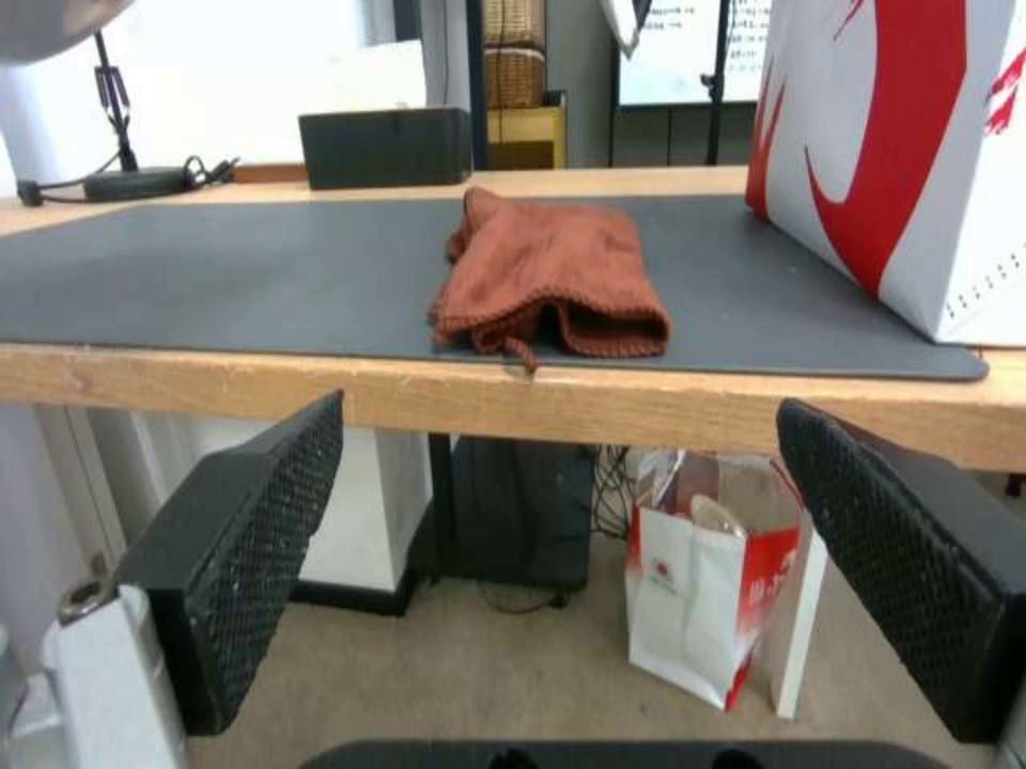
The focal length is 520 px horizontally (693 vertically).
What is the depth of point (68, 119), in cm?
102.3
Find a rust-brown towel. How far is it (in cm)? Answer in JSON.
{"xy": [552, 267], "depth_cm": 23.9}
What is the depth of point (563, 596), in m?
1.160
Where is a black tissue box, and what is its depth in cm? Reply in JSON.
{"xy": [385, 148], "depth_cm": 71.9}
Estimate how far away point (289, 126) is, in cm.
89.8
